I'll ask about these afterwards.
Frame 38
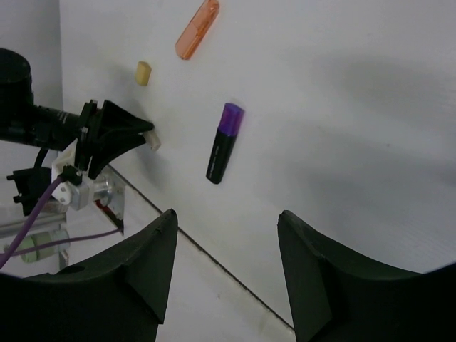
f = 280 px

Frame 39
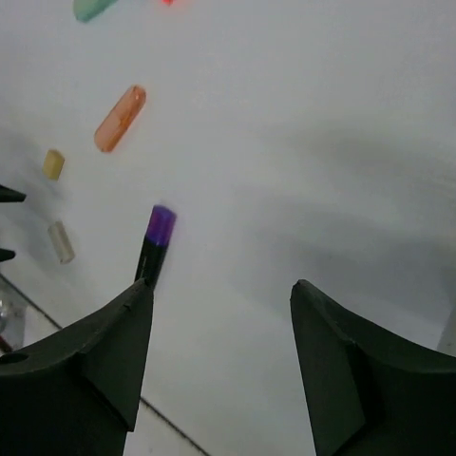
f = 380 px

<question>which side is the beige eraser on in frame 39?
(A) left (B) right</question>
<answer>(A) left</answer>
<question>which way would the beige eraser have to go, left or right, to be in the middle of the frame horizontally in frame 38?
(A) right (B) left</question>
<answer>(A) right</answer>
